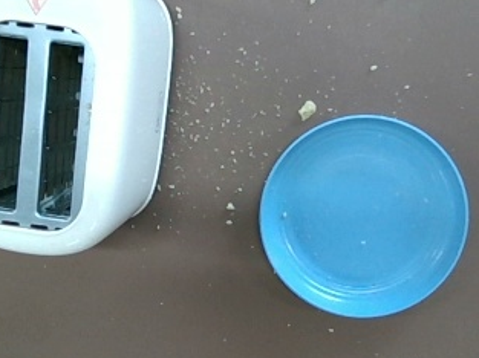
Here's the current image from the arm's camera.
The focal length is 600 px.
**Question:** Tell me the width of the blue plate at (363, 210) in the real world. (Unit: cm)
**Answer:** 19.7 cm.

